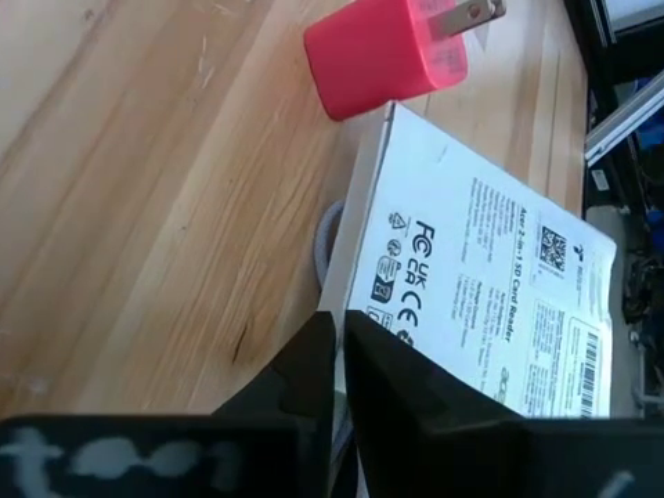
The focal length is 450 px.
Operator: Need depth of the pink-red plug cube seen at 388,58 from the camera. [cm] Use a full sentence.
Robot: In camera coordinates, the pink-red plug cube seen at 388,58 has a depth of 13 centimetres.
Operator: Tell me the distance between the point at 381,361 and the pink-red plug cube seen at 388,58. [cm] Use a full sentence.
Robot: The estimated distance from the pink-red plug cube seen at 388,58 to the point at 381,361 is 9 centimetres.
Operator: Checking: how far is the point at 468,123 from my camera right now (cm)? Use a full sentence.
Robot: The point at 468,123 has a depth from the camera of 24 centimetres.
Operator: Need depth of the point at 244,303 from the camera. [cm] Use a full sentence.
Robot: The camera's distance to the point at 244,303 comes out to 12 centimetres.
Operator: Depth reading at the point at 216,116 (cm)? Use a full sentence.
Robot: The point at 216,116 is at a depth of 12 centimetres.
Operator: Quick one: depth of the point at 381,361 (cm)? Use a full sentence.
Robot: The point at 381,361 is at a depth of 8 centimetres.
